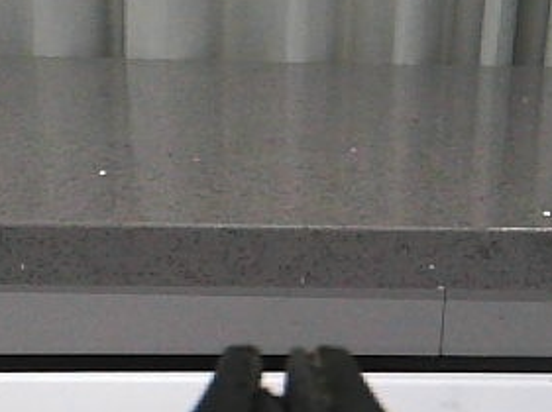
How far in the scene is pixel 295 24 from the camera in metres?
1.16

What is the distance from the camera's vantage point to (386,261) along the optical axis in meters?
0.58

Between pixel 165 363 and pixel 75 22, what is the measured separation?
661mm

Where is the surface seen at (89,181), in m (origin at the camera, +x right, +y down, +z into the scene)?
(-0.127, -0.017, 0.661)

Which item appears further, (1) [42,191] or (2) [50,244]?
(1) [42,191]

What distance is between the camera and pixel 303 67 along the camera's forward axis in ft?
3.72

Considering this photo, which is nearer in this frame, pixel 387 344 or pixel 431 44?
pixel 387 344

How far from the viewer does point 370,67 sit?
114.4 centimetres

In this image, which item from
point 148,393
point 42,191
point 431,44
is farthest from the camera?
point 431,44

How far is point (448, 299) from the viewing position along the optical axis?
1.954 feet

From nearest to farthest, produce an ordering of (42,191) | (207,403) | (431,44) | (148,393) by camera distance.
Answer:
1. (207,403)
2. (148,393)
3. (42,191)
4. (431,44)

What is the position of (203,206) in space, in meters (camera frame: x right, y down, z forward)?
(-0.046, 0.001, 0.608)

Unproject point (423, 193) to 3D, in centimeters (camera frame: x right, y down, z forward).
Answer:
(10.0, -0.9, 64.9)

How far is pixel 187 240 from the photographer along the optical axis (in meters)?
0.58

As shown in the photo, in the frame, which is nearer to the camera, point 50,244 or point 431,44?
point 50,244

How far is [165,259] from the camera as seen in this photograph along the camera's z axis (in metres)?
0.58

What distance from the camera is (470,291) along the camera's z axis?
59.1cm

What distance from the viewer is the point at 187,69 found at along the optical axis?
1100 millimetres

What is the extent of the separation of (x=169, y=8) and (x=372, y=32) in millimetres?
250

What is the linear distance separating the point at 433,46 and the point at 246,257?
0.68m

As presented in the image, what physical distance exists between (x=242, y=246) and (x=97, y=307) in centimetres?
9.9

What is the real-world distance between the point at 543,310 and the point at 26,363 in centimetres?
32.4

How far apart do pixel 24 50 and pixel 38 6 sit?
0.06 metres
